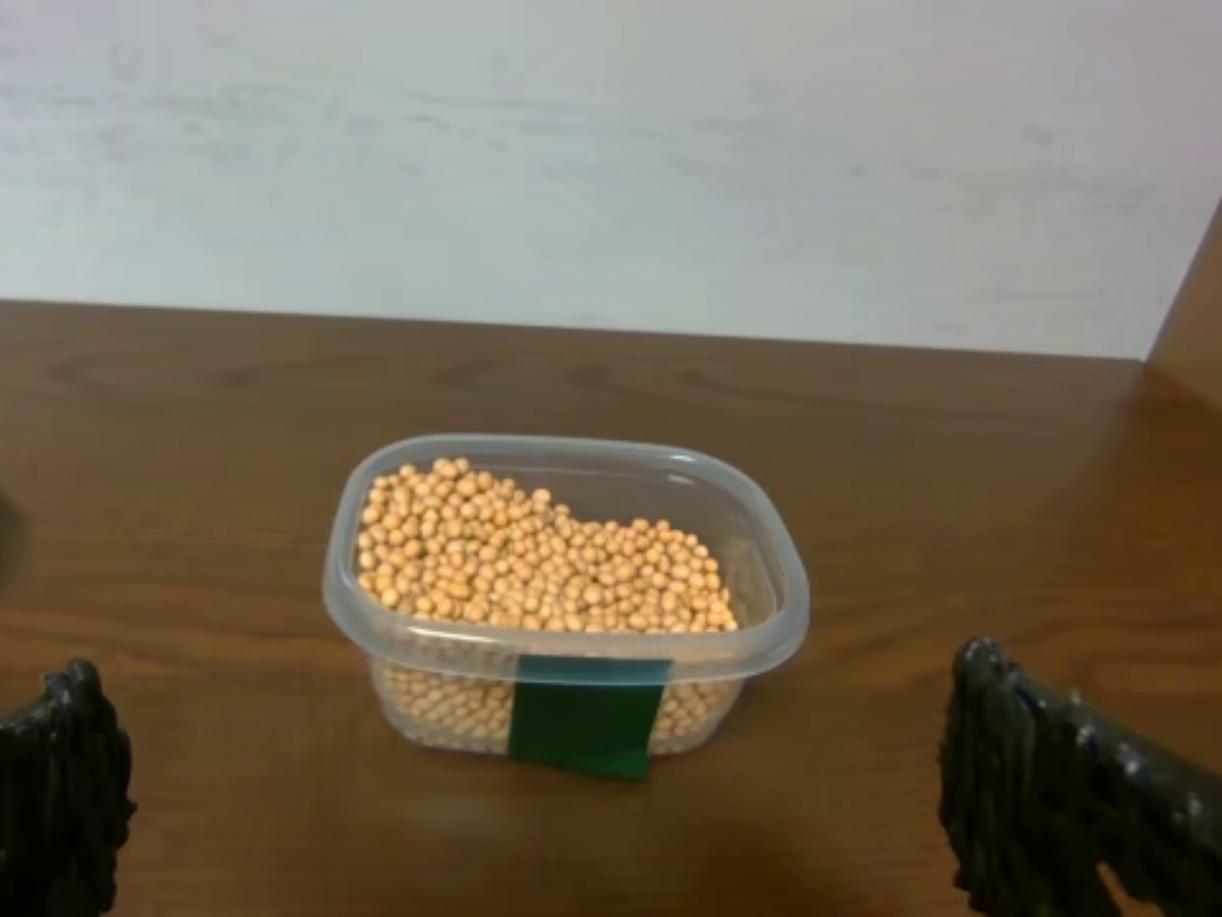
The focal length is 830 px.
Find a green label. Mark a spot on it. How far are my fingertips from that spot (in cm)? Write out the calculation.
Where the fingertips would meet: pixel (514, 757), depth ≈ 9.5 cm
Green label: pixel (584, 724), depth ≈ 27.1 cm
Ahead = object depth - fingertip depth = 27.1 - 9.5 = 17.6 cm
Right of the fingertips ≈ 2.3 cm
Down from the fingertips ≈ 5.4 cm
Total distance = sqrt(ahead^2 + right^2 + down^2) = sqrt(17.6^2 + 2.3^2 + 5.4^2) = 18.6 cm
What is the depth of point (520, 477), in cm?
33.4
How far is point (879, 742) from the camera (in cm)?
31.1
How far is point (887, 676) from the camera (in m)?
0.34
